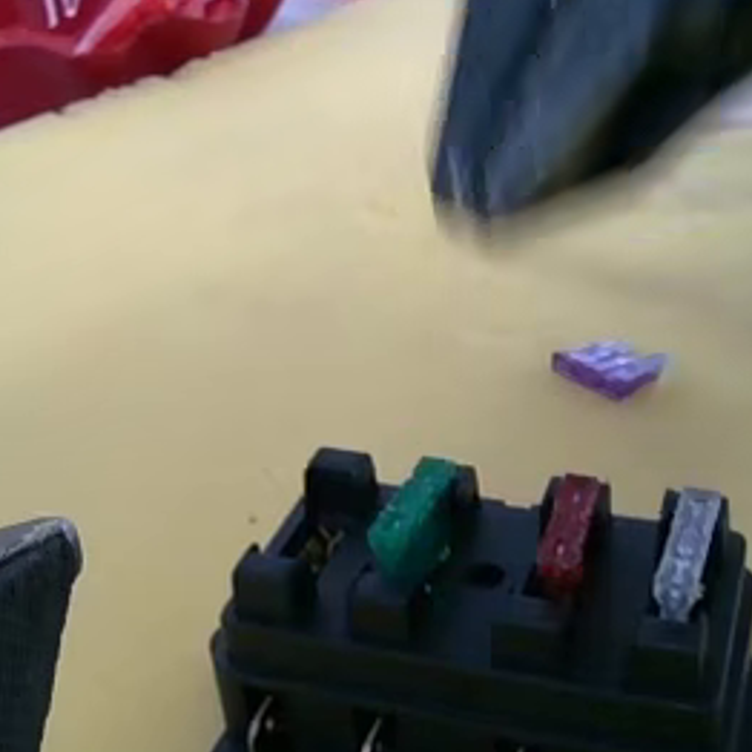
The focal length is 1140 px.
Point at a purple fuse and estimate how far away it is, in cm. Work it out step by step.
Location: (609, 371)
Endpoints: (556, 355), (653, 381)
Size in pixels = √((653 − 556)² + (381 − 355)²) = 100 px
Physical size ≈ 2.1 cm
Depth = focal length × physical size / size in pixels = 1140 × 2.1 / 100 = 23.9 cm
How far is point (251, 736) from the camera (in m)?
0.150
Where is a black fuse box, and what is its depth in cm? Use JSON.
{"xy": [486, 701], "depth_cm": 13.6}
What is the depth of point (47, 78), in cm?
47.0
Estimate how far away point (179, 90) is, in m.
0.480
